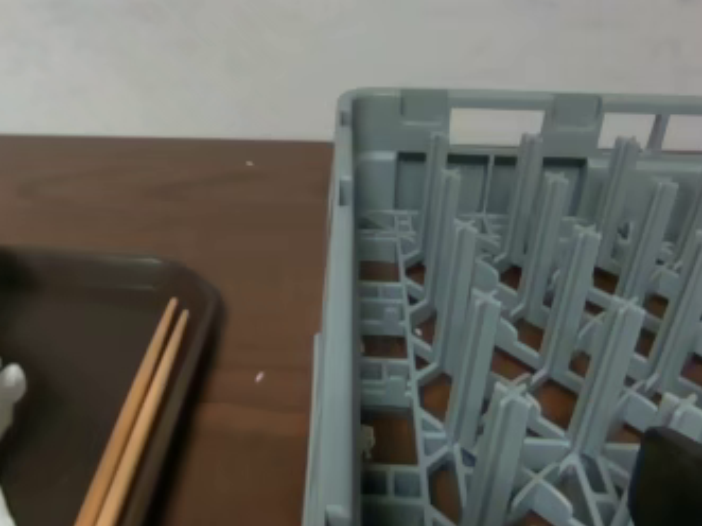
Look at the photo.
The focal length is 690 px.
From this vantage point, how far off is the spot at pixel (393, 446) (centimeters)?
30.9 cm
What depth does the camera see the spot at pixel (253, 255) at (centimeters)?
44.6 cm
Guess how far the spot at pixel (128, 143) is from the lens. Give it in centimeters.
59.0 cm
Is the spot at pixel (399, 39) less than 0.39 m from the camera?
no
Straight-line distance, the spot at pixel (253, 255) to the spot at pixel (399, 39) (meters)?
0.233 m
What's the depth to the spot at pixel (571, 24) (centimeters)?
55.6 cm
